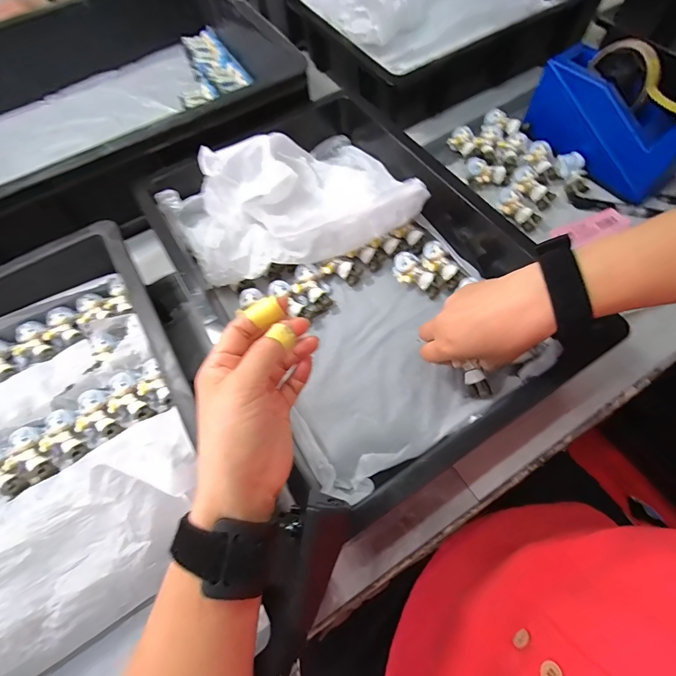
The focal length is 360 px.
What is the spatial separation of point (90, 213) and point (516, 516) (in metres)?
0.633

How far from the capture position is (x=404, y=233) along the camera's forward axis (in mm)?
449

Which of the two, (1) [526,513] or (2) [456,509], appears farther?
(1) [526,513]

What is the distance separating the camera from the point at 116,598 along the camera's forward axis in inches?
11.11

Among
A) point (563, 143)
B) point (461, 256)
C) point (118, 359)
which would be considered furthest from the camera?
point (563, 143)

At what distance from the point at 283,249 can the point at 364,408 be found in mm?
200

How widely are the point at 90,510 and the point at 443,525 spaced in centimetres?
29.4

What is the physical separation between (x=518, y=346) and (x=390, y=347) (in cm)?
15.3

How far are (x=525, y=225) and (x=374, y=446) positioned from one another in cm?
34.1

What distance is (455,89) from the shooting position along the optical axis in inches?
22.46

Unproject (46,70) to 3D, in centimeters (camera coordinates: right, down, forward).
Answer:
(-49.4, -45.2, 60.3)

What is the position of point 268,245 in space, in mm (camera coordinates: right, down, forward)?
(-80, -106, 410)

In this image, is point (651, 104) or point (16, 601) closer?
point (16, 601)

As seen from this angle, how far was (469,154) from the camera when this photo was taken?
503 mm

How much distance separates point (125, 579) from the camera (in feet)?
0.920

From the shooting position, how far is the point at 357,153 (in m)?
0.497

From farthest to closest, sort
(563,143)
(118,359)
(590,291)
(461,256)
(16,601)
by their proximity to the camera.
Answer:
(563,143) → (461,256) → (118,359) → (16,601) → (590,291)

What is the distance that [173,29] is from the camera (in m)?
0.641

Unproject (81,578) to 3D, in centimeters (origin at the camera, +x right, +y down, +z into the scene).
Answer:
(-19.9, 18.6, 27.5)

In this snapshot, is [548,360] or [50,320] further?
[50,320]

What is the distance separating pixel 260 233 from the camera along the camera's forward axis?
409 mm

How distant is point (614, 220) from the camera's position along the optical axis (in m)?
0.440

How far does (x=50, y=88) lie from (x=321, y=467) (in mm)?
797
